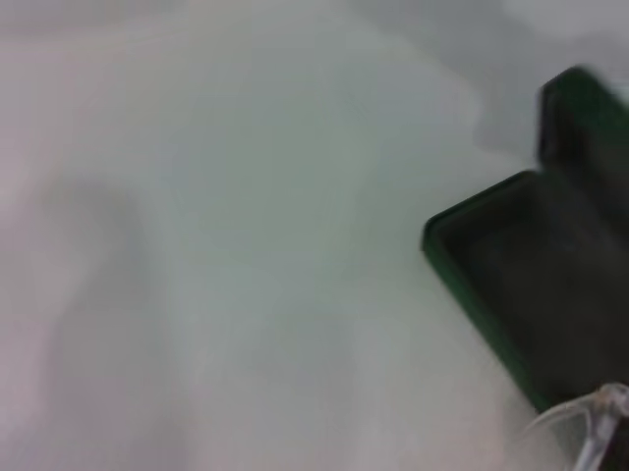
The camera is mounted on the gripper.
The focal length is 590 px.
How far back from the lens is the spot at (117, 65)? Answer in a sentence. Relative to the camera, the spot at (117, 65) sits at a depth of 30.2 centimetres.
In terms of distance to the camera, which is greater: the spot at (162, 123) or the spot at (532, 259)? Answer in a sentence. Ranking the spot at (162, 123) and the spot at (532, 259) by depth, the farther comes out as the spot at (162, 123).
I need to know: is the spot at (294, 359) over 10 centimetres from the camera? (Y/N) Y
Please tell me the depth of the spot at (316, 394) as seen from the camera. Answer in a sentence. The distance from the camera to the spot at (316, 394) is 22.2 centimetres.
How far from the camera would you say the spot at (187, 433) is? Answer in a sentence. Along the camera's viewing axis, the spot at (187, 433) is 21.8 centimetres out.
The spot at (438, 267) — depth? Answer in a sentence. From where the picture was taken, the spot at (438, 267) is about 23.8 centimetres away.
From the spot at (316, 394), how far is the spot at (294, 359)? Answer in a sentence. The distance separating the spot at (316, 394) and the spot at (294, 359) is roughly 1.6 centimetres.
